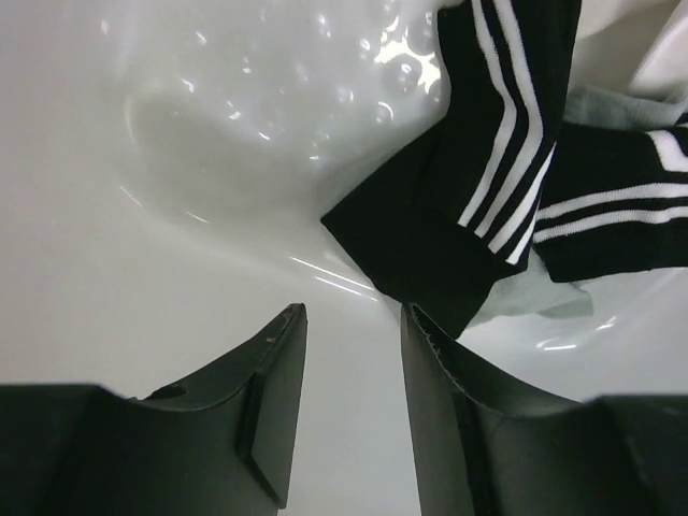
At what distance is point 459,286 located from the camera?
0.179 metres

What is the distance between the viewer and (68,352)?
22.9 cm

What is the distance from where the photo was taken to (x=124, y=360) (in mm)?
235

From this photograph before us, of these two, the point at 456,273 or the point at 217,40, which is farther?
the point at 456,273

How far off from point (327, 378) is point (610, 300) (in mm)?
166

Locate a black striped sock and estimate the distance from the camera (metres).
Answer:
[430,215], 0.162 metres

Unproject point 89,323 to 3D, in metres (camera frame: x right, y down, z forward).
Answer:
(-0.136, 0.034, 0.217)

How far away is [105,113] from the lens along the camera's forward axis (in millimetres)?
154

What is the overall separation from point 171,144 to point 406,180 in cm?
9.3

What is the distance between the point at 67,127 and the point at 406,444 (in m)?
0.272

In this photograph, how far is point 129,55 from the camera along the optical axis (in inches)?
5.63

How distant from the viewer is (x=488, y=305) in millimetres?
195

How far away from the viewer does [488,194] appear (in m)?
0.153

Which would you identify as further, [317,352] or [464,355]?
[317,352]

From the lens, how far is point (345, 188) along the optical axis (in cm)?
17.9

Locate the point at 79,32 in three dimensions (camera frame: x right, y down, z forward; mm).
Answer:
(-89, -75, 137)

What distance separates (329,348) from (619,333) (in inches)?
6.69

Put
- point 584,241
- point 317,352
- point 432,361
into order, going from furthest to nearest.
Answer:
point 317,352 → point 584,241 → point 432,361
